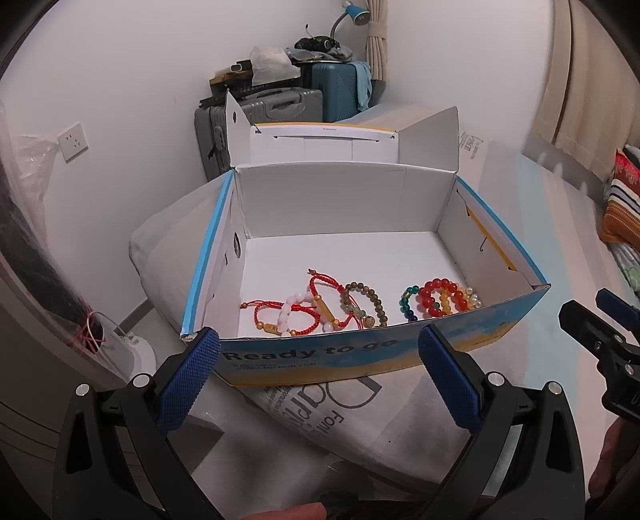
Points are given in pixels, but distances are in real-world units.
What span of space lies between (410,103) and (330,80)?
493mm

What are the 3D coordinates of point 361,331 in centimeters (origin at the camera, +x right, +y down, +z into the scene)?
(2.7, 4.2, 14.7)

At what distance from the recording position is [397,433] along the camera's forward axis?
0.198 metres

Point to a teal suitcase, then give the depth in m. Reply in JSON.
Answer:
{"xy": [340, 92], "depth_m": 0.846}

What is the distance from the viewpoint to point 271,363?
171 mm

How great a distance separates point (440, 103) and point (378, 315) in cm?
122.6

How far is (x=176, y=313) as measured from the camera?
317 mm

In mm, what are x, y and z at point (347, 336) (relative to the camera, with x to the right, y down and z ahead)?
(19, 46, 150)

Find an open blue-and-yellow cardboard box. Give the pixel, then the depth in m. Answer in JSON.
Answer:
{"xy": [360, 352], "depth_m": 0.175}

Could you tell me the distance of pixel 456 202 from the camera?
12.97 inches

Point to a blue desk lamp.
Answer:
(354, 10)

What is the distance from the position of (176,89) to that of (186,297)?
73.1 centimetres

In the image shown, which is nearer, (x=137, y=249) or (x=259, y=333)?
(x=259, y=333)

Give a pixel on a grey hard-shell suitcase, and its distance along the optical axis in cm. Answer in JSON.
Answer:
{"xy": [260, 116], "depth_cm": 63.8}

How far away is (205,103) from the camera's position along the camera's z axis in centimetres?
60.7

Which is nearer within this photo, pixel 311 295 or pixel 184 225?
pixel 311 295

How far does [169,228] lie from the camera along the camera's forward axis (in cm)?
40.5

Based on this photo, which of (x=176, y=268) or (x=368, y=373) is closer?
(x=368, y=373)

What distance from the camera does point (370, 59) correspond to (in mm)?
868

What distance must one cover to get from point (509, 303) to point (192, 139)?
0.967 m

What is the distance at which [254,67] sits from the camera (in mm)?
608

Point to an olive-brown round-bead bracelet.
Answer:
(364,306)
